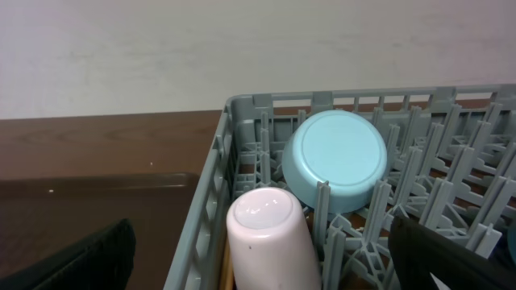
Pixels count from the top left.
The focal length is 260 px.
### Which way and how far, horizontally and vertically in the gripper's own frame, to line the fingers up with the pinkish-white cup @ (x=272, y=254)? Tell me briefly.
Go 11 millimeters to the right and 66 millimeters down.

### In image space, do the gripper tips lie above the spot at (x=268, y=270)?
Yes.

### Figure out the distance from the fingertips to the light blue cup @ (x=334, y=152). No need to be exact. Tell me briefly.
About 191 millimeters.

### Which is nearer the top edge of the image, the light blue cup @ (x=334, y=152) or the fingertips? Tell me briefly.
The light blue cup @ (x=334, y=152) is nearer the top of the image than the fingertips.

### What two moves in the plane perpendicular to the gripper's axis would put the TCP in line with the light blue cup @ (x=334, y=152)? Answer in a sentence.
The gripper should go 79 millimeters to the right and 48 millimeters down.

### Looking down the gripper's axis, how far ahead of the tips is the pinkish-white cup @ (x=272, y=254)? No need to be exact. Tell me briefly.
Roughly 54 millimeters ahead of the tips.

